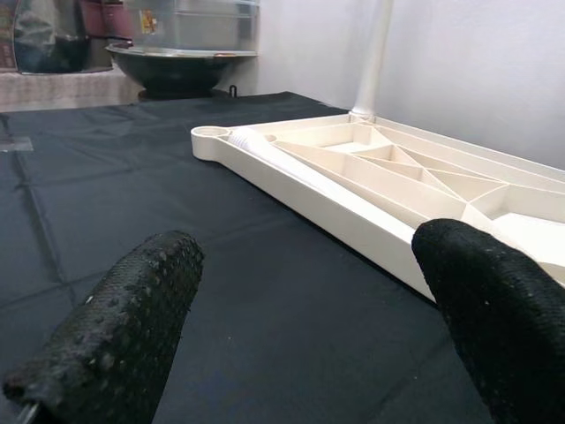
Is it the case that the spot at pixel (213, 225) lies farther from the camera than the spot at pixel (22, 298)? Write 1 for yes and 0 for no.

1

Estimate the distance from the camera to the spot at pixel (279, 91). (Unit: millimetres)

983 mm

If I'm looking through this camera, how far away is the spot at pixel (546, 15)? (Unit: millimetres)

546 mm

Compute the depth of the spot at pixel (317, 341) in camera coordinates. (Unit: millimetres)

227 mm

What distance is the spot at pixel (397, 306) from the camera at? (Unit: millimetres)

258 mm

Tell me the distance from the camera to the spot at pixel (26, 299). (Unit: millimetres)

241 mm

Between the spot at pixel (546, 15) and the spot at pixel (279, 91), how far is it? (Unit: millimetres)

600 mm

